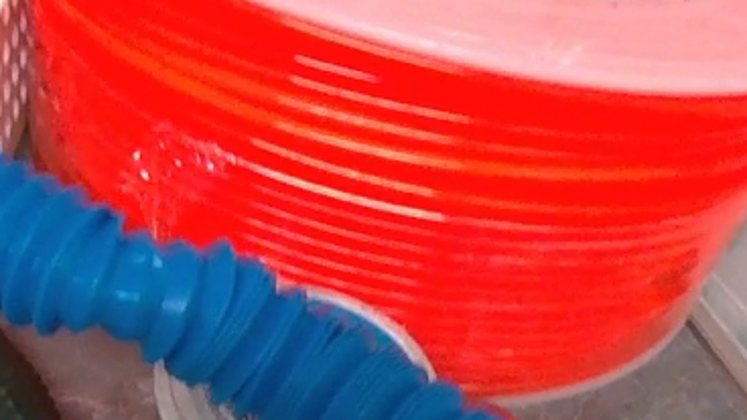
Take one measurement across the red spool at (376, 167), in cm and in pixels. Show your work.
Real size ≈ 23.1 cm
Edge pixels: (43, 85), (719, 252)
Apparent size = √((719 - 43)² + (252 - 85)²) = 696 px
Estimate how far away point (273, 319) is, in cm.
13.8
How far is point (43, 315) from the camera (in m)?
0.13
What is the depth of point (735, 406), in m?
0.28
